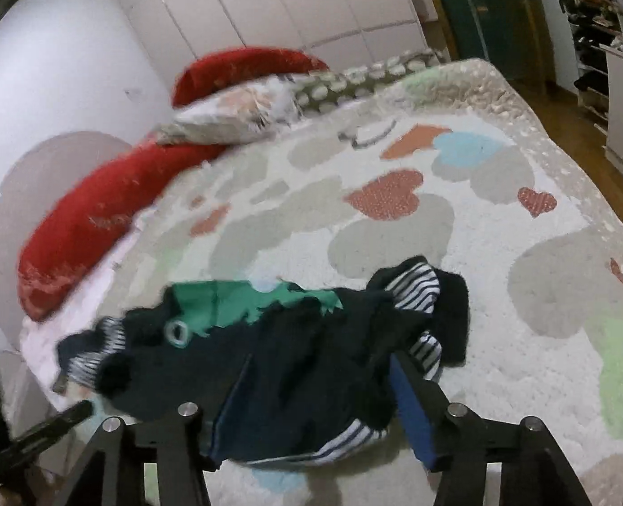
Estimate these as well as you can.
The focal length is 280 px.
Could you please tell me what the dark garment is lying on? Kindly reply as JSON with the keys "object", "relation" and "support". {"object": "dark garment", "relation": "on", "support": "patterned bedspread"}
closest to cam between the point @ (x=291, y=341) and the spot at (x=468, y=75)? the point @ (x=291, y=341)
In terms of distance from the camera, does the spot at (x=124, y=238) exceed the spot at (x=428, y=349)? yep
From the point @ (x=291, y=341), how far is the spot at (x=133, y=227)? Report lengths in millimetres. 769 mm
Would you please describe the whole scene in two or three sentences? A dark garment with a green patch and striped trim is spread out on a bed covered by a pale bedspread with hearts and rounded shapes. Red cushions and patterned pillows sit along the far and left sides of the bed. Dark gripper fingers reach in from the bottom of the view, on either side of the garment's lower part.
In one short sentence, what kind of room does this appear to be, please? It appears to be a bedroom.
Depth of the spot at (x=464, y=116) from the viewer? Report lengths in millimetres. 351 mm
